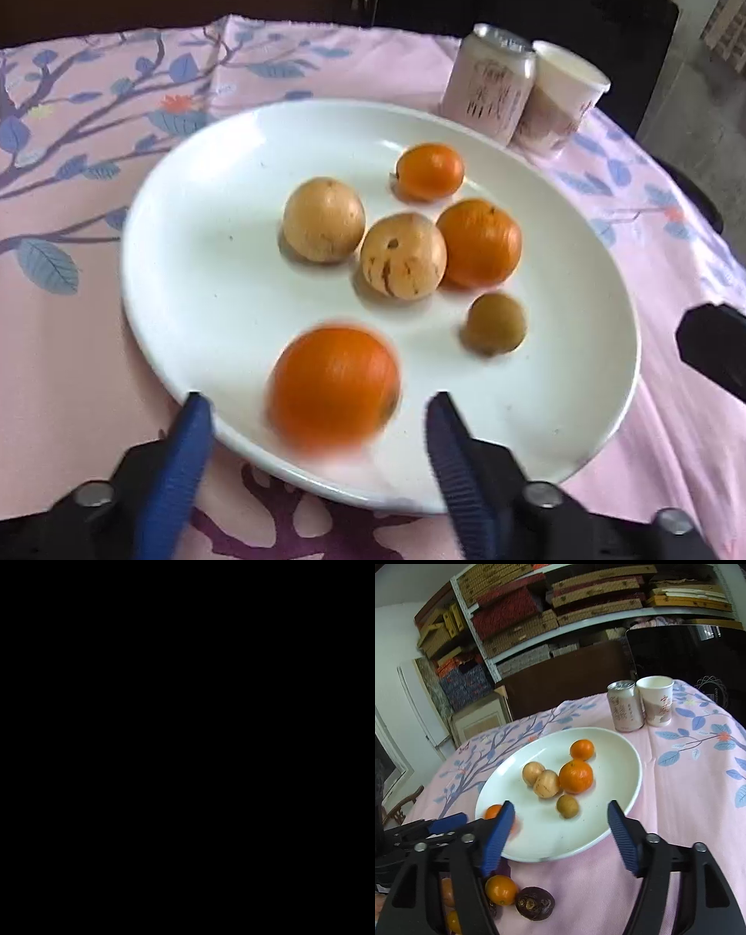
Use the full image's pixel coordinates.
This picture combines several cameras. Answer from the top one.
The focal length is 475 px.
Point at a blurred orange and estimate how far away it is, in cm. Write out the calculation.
Pixel: (333, 387)
Opposite edges: (270, 380), (396, 405)
Span in the image = √((396 − 270)² + (405 − 380)²) = 128 px
Actual span ≈ 4.2 cm
Distance from the camera = focal length × actual span / span in the image = 475 × 4.2 / 128 = 15.6 cm
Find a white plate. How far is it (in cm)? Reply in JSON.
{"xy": [185, 271], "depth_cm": 21.0}
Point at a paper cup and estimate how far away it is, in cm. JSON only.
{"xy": [562, 96], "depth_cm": 31.8}
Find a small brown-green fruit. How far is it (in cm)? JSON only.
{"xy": [494, 322], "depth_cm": 20.1}
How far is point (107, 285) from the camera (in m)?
0.211
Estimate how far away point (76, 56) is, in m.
0.361
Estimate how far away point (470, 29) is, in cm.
95.2
